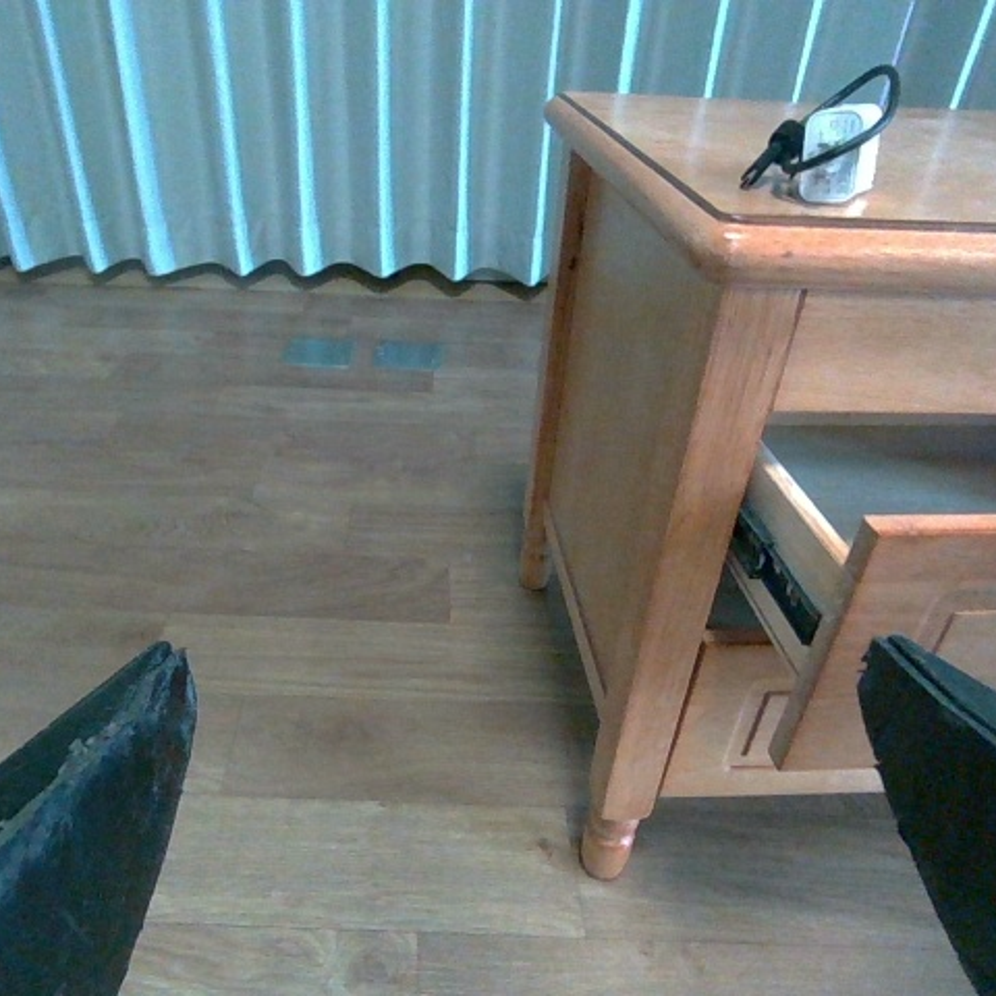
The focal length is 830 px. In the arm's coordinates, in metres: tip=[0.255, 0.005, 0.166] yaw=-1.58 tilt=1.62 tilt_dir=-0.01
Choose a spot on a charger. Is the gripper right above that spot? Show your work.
Charger: pixel (835, 156)
Going straight down, the gripper lands: below the picture
Error right in the picture ≈ 0.158 m
Error up in the picture ≈ 0.299 m
Picture right, in the arm's axes = (cos(yaw), sin(yaw)) = (cos(-1.58), sin(-1.58)) = (-0.009, -1.000)
Picture up, in the arm's axes = (-sin(yaw), cos(yaw)) = (1.000, -0.009)
Move = error right × picture right + error up × picture up = 0.158 × (-0.009, -1.000) + 0.299 × (1.000, -0.009) = (0.298, -0.161) m
Target = tip + move = (0.255, 0.005) + (0.298, -0.161) = (0.553, -0.156) m
Distance to move = √(0.298² + (-0.161)²) = 0.339 m
Lined up (within 0.02 m)? 0.339 ≥ 0.02, so no
